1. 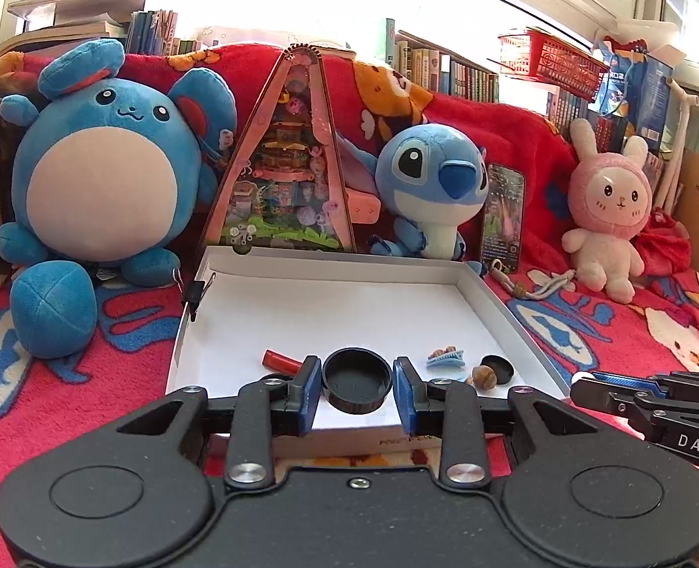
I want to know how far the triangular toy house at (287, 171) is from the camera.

around 36.3 centimeters

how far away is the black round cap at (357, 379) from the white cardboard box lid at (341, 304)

around 20.2 centimeters

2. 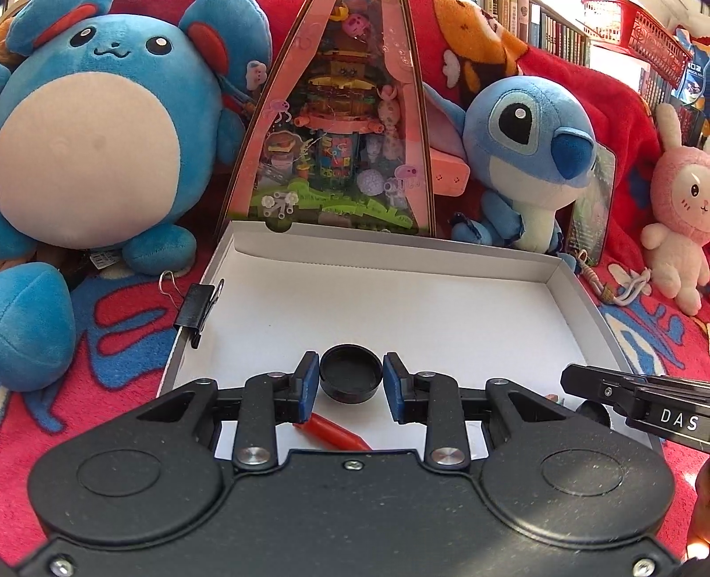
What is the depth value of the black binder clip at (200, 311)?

around 16.3 centimeters

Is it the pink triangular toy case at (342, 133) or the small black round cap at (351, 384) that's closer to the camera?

the small black round cap

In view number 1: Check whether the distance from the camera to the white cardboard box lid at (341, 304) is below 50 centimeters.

yes

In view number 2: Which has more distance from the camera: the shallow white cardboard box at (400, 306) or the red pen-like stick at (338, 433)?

the shallow white cardboard box

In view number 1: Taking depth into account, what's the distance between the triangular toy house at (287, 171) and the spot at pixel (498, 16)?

around 57.7 centimeters

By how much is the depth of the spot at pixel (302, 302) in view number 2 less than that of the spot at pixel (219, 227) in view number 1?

13.7 centimeters

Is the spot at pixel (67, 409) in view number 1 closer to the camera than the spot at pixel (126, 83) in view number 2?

no

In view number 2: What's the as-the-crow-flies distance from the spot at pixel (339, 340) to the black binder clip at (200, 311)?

around 8.8 centimeters

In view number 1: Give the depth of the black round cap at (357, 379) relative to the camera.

around 17.2 centimeters

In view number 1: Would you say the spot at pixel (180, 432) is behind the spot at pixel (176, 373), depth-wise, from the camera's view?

no

